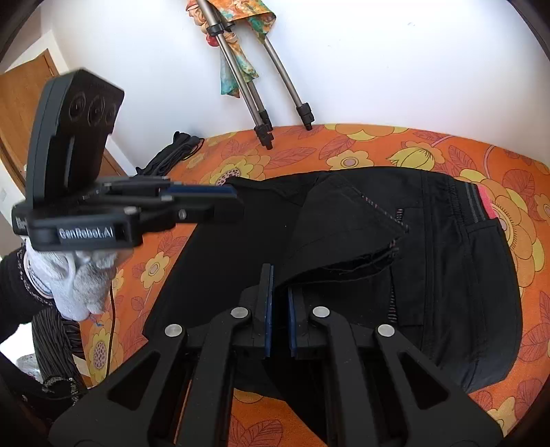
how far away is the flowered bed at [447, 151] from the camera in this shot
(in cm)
22.1 centimetres.
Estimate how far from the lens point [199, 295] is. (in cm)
20.1 centimetres.
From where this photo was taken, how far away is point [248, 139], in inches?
18.6 inches.
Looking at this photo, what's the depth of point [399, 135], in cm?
28.1 centimetres.
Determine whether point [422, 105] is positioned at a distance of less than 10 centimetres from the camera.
No.
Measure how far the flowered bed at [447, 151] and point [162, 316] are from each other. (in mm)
433 millimetres.
